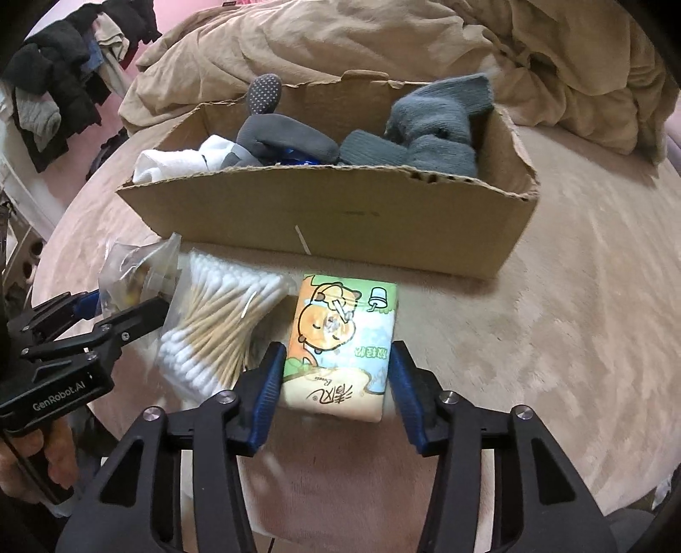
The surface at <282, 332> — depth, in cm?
14.2 centimetres
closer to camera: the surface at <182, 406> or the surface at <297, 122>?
the surface at <182, 406>
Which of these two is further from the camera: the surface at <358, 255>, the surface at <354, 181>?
the surface at <358, 255>
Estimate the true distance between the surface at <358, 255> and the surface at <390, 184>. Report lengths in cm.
5.7 centimetres
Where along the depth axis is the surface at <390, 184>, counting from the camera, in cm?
9.3 centimetres
